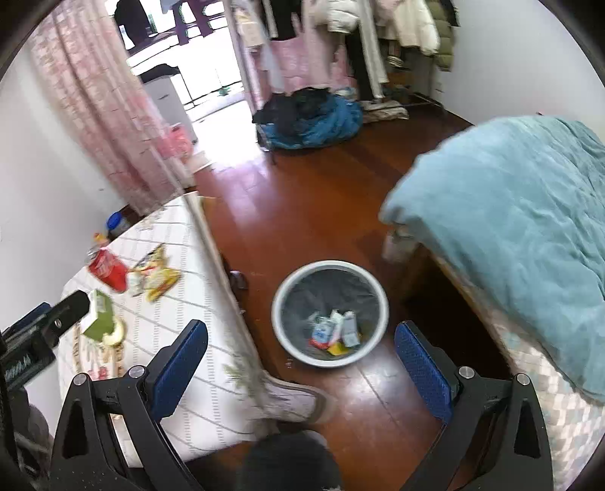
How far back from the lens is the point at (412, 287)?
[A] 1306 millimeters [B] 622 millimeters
B
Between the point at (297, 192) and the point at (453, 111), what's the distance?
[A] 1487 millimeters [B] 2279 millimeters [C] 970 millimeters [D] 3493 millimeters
A
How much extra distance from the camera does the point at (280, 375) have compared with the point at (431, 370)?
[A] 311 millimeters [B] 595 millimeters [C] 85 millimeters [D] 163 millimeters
B
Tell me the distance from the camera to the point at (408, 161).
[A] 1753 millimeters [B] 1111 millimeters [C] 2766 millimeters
B
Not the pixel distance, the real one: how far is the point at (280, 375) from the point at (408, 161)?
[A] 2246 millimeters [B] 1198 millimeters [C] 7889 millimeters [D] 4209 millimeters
B
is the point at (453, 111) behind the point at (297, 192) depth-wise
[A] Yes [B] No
A
